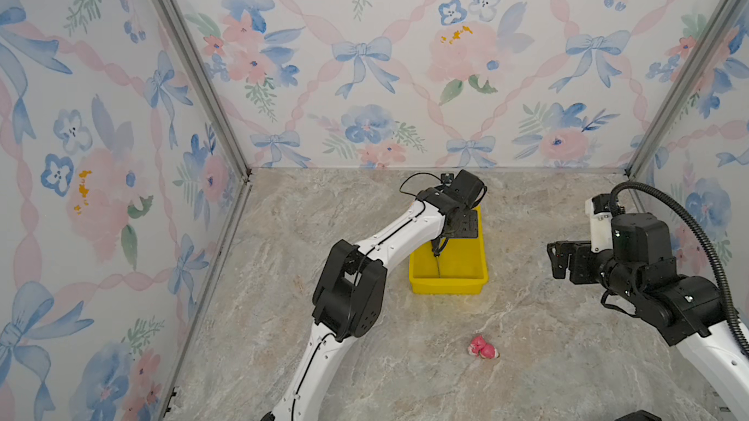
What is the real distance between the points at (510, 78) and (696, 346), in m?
0.75
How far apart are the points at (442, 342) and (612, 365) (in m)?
0.36
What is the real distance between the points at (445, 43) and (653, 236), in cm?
65.7
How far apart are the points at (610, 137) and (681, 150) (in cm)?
17.9
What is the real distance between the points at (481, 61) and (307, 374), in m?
0.79
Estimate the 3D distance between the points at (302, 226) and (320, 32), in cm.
48.8
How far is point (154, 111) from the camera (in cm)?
85.3
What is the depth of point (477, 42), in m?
0.95
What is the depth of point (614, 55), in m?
0.98
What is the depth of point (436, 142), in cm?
118.0
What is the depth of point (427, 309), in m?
0.95
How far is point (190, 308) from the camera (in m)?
0.98
